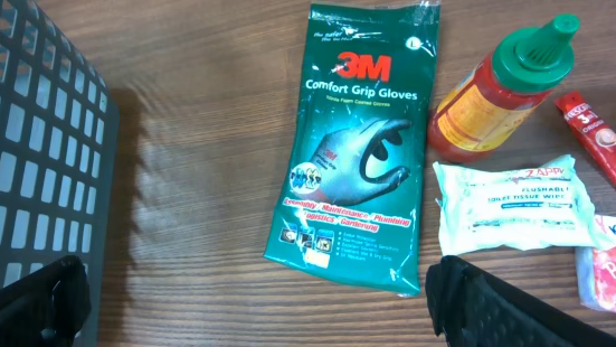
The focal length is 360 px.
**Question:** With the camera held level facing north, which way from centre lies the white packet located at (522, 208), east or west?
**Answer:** east

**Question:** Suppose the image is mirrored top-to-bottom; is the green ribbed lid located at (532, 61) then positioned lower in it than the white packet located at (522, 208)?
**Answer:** yes

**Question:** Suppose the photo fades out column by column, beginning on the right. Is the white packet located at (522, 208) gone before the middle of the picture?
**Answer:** yes

